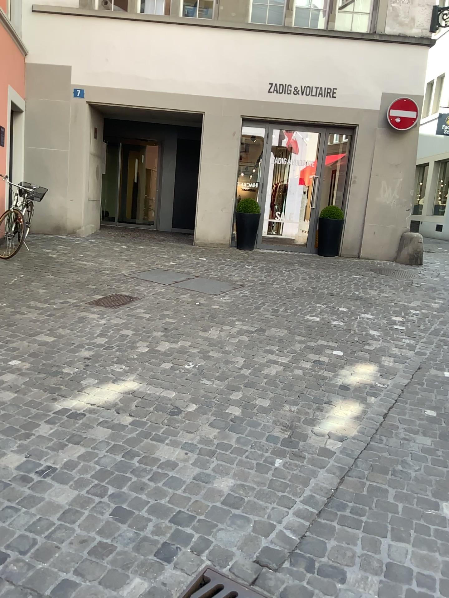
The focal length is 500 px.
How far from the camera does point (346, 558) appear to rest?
190cm

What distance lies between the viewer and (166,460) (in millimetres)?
2463

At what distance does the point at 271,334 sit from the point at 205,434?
190 centimetres

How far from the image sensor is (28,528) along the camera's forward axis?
1950 mm

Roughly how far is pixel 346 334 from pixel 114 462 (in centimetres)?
280

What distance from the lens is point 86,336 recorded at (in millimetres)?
4094

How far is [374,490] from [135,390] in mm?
1568

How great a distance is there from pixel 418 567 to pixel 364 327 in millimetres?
3138

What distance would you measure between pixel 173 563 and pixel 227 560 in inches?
7.9

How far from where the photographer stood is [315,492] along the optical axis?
2.29 meters

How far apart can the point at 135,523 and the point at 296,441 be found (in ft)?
3.40

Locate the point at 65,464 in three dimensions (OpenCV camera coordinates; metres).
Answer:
(-0.76, 0.80, 2.37)

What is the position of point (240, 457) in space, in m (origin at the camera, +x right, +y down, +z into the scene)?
(0.08, 0.81, 2.52)

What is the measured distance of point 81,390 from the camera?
10.3 feet

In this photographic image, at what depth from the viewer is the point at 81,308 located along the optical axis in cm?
483

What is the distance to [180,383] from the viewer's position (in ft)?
11.0

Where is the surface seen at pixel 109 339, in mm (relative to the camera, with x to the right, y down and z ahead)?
(-946, 340, 4078)

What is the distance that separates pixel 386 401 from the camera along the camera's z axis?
3258 millimetres
